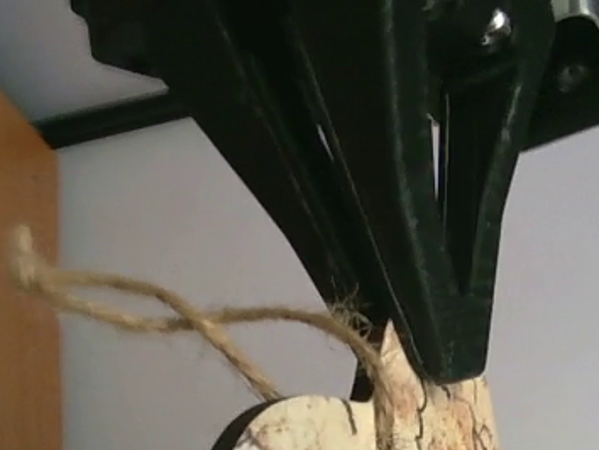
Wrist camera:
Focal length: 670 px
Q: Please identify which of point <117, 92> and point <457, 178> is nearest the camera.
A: point <457, 178>
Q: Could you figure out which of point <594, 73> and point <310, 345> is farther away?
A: point <310, 345>
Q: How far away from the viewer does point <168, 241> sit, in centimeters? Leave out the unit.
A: 76.6
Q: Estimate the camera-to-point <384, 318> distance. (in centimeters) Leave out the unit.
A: 10.6
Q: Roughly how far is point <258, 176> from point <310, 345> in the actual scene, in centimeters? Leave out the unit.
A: 58.4
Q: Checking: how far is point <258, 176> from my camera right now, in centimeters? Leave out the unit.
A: 11.5
